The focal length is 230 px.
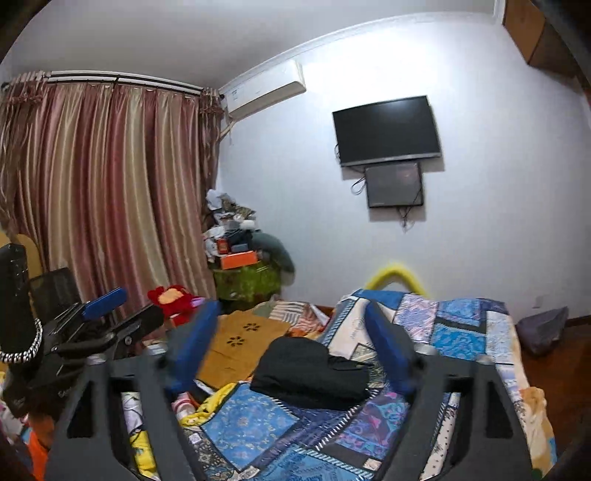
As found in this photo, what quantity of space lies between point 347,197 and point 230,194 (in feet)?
3.99

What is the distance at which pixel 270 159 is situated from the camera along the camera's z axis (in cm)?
190.8

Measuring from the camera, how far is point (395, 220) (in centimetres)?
144.6

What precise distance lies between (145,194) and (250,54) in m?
1.54

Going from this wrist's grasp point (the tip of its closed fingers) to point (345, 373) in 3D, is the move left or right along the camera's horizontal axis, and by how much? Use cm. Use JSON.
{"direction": "right", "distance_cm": 13.8}

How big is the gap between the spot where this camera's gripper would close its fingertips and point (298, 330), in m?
1.05

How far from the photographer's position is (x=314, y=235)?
71.63 inches

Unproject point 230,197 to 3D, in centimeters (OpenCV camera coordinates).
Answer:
(-59.1, -48.4, 222.5)

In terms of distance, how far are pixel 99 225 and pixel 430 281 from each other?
238.1 cm

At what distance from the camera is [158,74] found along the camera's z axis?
4.671 ft

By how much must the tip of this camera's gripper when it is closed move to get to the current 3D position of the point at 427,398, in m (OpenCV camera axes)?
(0.045, 0.014, -0.077)

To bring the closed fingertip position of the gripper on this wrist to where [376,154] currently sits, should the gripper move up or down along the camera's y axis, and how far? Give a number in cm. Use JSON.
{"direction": "up", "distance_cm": 64.3}

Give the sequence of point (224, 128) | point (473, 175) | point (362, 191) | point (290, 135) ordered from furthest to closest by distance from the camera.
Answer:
point (224, 128)
point (290, 135)
point (362, 191)
point (473, 175)

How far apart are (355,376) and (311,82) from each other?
1.98 metres

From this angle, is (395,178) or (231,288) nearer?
(395,178)

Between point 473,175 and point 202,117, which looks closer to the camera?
point 473,175

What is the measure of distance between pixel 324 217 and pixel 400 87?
3.868ft

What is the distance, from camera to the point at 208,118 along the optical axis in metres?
1.97

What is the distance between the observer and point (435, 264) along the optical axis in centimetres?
133.0

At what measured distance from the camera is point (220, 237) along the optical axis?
186.6cm

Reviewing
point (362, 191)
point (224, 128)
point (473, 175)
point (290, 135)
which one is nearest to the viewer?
point (473, 175)

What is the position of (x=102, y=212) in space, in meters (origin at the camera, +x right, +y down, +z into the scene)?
(-1.336, -0.237, 1.223)

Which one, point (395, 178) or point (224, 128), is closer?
point (395, 178)

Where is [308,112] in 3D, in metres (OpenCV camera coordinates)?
(0.165, -1.076, 1.621)

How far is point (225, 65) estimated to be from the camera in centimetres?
160.8

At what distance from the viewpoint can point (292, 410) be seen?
437 mm

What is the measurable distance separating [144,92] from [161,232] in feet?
4.32
